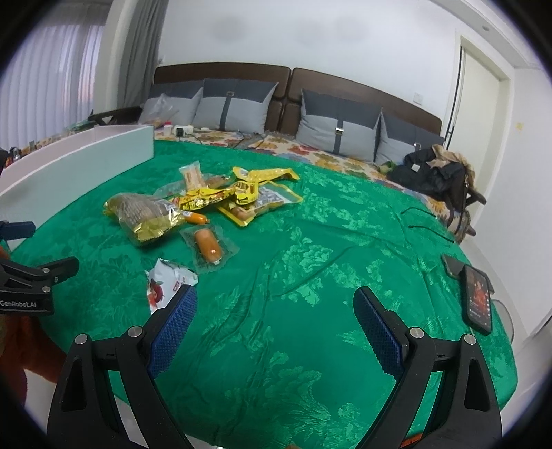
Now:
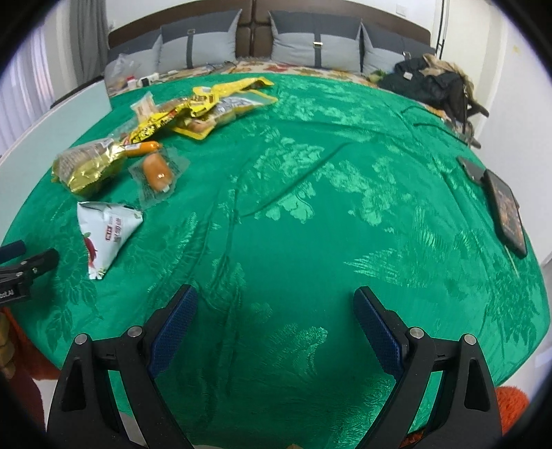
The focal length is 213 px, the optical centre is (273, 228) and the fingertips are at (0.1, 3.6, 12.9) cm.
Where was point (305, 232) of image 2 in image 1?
[313, 312]
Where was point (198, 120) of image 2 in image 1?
[241, 207]
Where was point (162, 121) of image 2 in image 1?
[211, 198]
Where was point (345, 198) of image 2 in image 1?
[342, 292]
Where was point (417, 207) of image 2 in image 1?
[394, 300]
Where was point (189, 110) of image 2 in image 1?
[234, 196]
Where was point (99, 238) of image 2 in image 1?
[168, 288]
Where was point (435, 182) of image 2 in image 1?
[414, 280]
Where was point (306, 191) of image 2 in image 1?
[317, 284]
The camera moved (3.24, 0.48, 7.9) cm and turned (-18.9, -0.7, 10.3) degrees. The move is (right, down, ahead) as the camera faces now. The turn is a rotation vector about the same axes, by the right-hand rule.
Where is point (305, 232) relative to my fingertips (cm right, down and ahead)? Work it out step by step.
Same point in image 1: (313, 312)
Lens distortion: too large to triangulate
Estimated depth ≈ 15.3 cm
Right of the camera = (x - centre x) · depth / focal length = (305 - 273) · 15.3 / 213 = 2.3 cm
Down from the camera = (y - centre y) · depth / focal length = (232 - 228) · 15.3 / 213 = 0.3 cm
From the fingertips = (right, down, depth) - fingertips = (2.3, 0.3, 15.3) - (0.1, 3.6, 12.9) = (2.2, -3.3, 2.4) cm
Is that point where the fingertips would close? no
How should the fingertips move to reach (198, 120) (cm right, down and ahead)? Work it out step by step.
Same point in image 1: (241, 207)
Lens distortion: too large to triangulate
Estimated depth ≈ 23.1 cm
Right of the camera ≈ -9.3 cm
Down from the camera ≈ -13.6 cm
From the fingertips = (right, down, depth) - fingertips = (-9.3, -13.6, 23.1) - (0.1, 3.6, 12.9) = (-9.4, -17.2, 10.2) cm
Is that point where the fingertips would close? no
